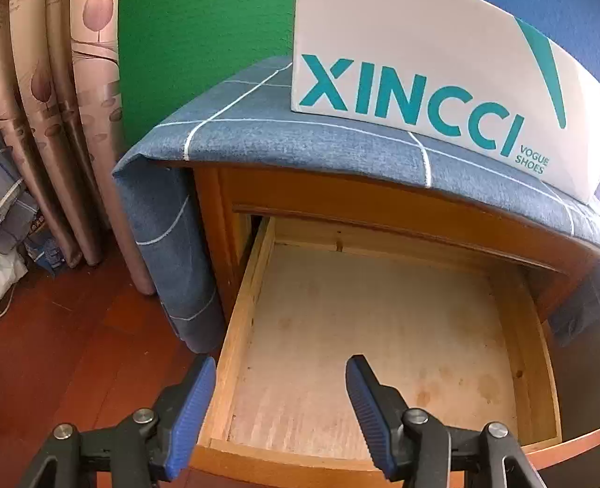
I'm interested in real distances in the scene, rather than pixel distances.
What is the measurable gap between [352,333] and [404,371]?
0.07 meters

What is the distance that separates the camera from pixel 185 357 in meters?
0.51

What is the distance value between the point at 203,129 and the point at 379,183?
0.323 feet

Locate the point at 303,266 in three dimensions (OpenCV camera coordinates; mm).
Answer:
(5, 29, 374)

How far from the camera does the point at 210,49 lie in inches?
18.81

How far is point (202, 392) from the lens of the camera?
8.8 cm

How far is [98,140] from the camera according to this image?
35.2 centimetres

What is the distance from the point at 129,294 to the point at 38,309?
31.9 cm

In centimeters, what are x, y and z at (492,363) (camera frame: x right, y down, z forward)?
(25.2, 14.2, 28.7)

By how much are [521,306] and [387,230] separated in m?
0.25

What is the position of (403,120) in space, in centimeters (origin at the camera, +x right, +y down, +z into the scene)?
(7.0, -8.4, 17.4)

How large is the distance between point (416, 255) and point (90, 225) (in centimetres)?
74.4

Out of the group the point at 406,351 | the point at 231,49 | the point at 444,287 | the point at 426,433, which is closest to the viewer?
the point at 426,433

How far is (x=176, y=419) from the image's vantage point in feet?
0.21

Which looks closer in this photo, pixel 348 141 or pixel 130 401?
pixel 348 141

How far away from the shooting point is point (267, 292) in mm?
340

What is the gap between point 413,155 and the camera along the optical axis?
0.463 feet

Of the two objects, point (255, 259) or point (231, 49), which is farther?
point (231, 49)

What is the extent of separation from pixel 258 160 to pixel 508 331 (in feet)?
1.26

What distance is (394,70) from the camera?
15.1 centimetres

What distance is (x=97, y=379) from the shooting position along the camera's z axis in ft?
1.46

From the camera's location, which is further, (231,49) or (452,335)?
(231,49)

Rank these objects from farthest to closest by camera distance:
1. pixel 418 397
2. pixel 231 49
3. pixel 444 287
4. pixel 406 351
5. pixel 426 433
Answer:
1. pixel 231 49
2. pixel 444 287
3. pixel 406 351
4. pixel 418 397
5. pixel 426 433
